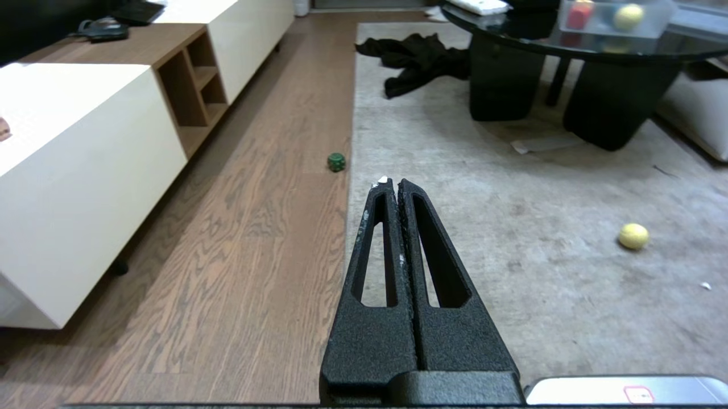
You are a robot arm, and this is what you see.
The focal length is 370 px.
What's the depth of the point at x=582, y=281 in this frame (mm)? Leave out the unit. 879
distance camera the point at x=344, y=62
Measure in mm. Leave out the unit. 1971
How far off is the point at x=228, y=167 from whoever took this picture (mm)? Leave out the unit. 1271
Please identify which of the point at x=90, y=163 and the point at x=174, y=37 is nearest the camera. point at x=90, y=163
